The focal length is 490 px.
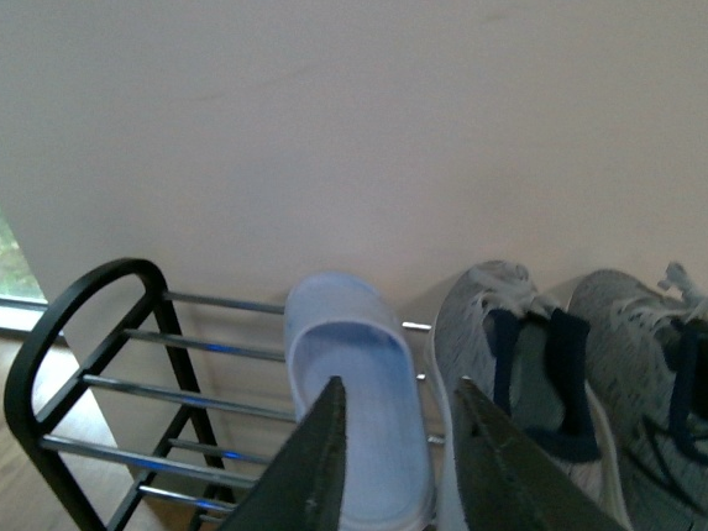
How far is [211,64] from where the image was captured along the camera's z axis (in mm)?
402

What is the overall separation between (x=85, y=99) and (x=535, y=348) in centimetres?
42.7

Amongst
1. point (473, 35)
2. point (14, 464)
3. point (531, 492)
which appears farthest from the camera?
point (14, 464)

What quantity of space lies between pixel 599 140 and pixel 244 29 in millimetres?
284

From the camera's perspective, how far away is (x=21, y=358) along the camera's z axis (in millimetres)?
345

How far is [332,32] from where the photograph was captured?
36.9cm

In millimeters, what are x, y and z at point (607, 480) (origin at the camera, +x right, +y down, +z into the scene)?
(136, 116, 257)

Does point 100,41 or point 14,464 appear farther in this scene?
point 14,464

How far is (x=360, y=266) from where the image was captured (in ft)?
1.559

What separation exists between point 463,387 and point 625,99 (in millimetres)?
344

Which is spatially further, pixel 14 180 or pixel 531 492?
pixel 14 180

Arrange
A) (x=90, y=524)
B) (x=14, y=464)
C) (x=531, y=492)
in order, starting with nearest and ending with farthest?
(x=531, y=492) < (x=90, y=524) < (x=14, y=464)

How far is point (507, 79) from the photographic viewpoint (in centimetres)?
36.3

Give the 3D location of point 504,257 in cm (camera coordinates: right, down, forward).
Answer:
(13.5, -0.7, 43.9)

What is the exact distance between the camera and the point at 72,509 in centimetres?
41.6

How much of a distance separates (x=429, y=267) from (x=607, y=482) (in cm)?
24.3

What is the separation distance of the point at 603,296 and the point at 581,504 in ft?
1.109

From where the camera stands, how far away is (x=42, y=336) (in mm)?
355

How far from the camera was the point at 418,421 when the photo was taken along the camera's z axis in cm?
32.4

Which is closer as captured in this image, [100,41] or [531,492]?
[531,492]

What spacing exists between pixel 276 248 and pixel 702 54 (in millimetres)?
368

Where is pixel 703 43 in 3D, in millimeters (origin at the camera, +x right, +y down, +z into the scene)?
(231, -147, 325)

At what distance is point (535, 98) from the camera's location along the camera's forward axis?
36.6cm
